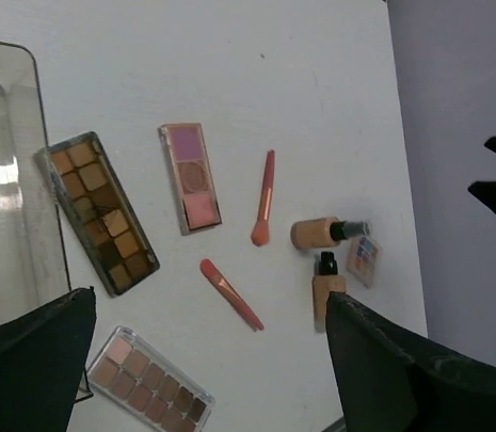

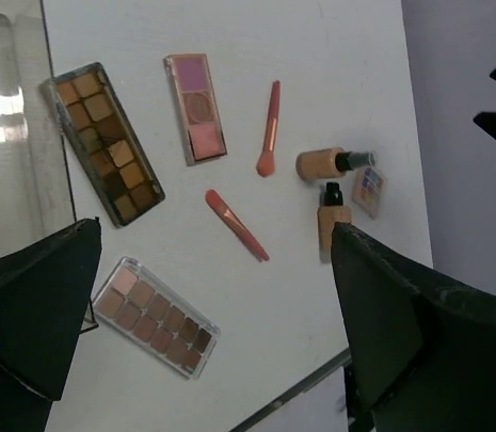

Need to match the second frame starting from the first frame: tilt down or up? Down
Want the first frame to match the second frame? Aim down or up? Down
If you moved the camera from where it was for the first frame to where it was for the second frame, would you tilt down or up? Down
